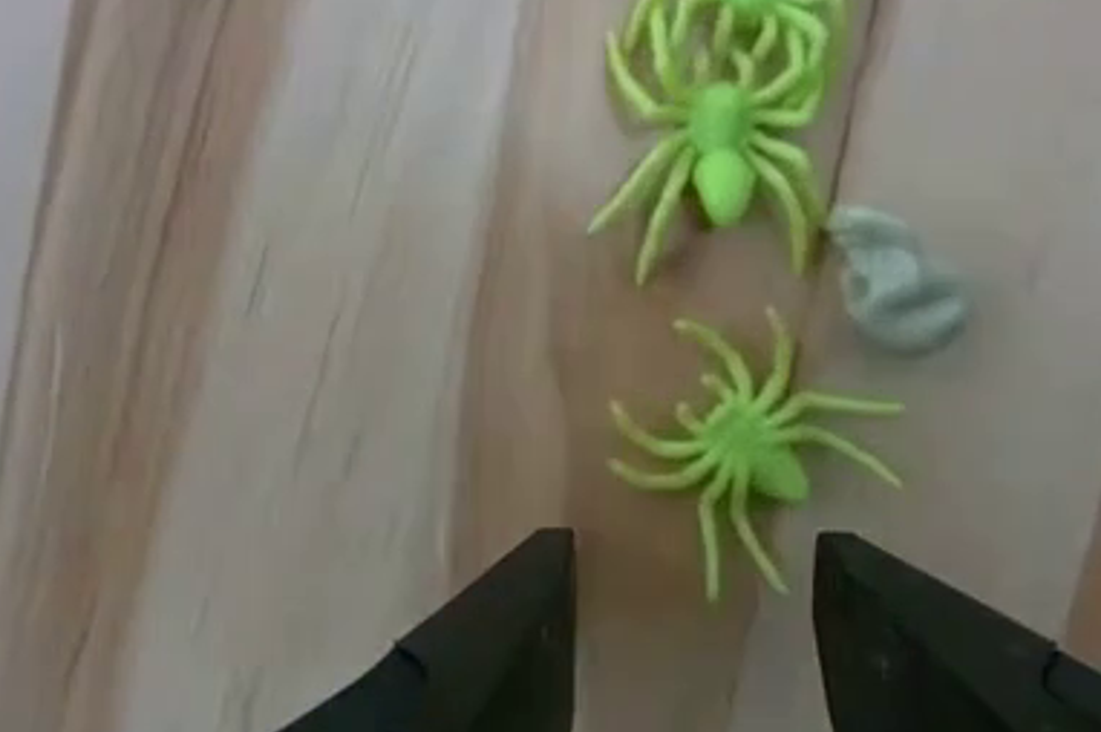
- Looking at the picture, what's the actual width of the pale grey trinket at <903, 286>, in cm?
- The pale grey trinket at <903, 286> is roughly 1.1 cm across.
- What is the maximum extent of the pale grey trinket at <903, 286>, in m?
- In the real world, the longest dimension of the pale grey trinket at <903, 286> is about 0.021 m.
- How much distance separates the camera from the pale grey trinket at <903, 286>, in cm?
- The pale grey trinket at <903, 286> sits 11.1 cm from the camera.
